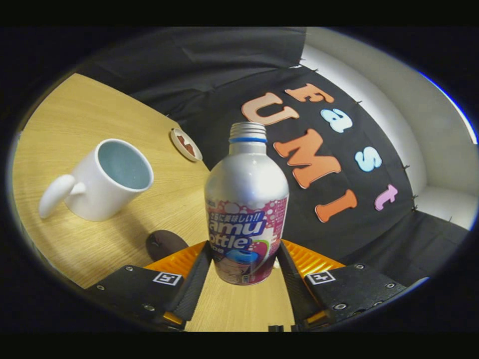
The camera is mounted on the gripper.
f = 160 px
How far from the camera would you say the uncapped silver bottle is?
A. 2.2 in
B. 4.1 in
B
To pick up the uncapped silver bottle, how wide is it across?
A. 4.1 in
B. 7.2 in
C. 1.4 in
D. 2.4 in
D
